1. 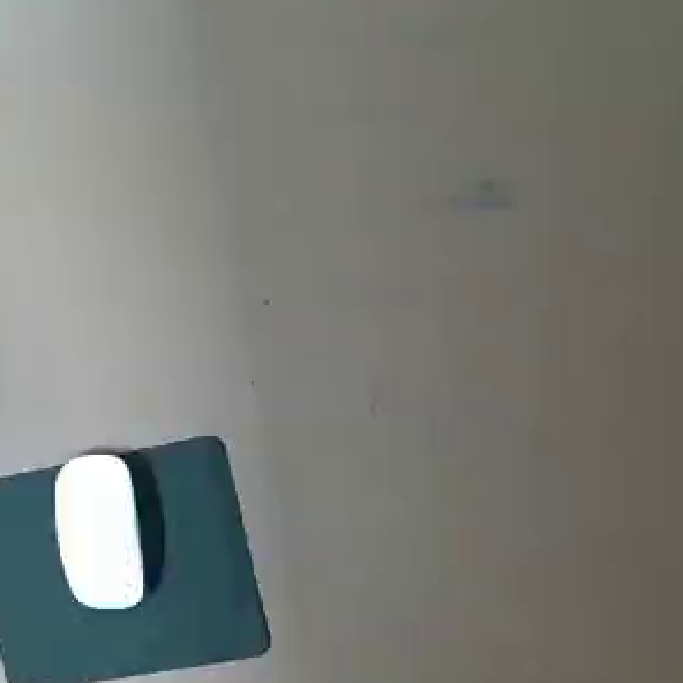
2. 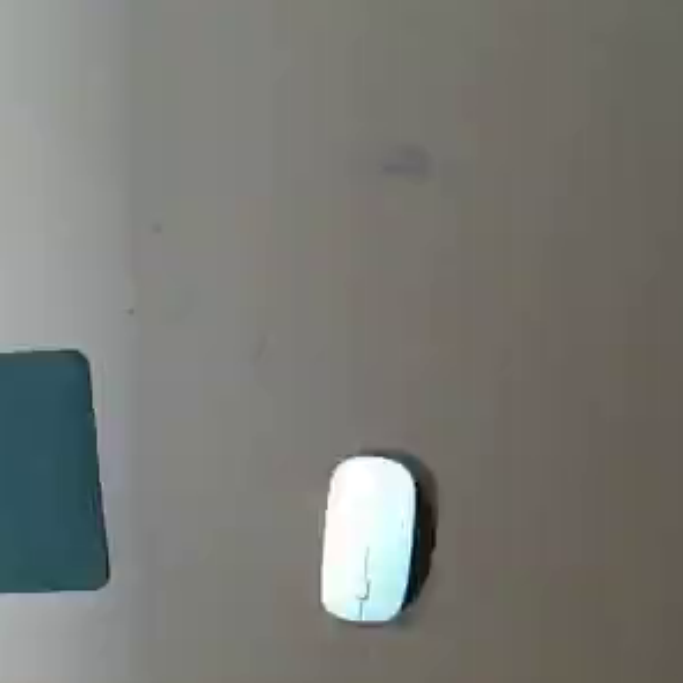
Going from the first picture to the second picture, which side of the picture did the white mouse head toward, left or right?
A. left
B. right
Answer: B
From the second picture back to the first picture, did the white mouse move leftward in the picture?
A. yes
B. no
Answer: A
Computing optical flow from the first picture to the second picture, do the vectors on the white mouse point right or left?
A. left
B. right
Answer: B
